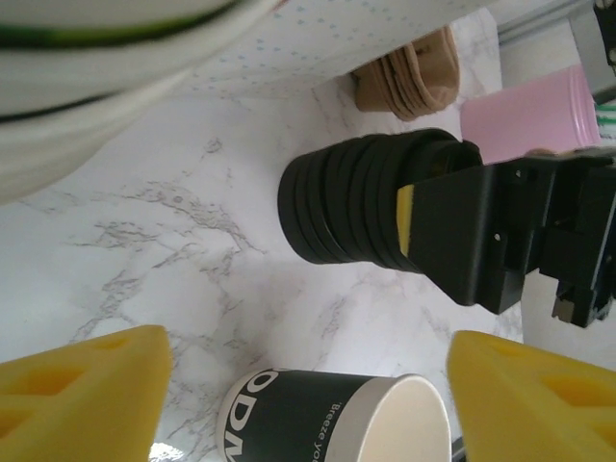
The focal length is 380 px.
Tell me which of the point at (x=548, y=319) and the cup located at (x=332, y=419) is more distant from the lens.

The point at (x=548, y=319)

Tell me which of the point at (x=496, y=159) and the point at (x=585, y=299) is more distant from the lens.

The point at (x=496, y=159)

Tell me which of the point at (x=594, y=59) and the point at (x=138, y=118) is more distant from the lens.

The point at (x=138, y=118)

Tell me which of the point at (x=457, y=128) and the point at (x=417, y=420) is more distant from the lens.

The point at (x=457, y=128)

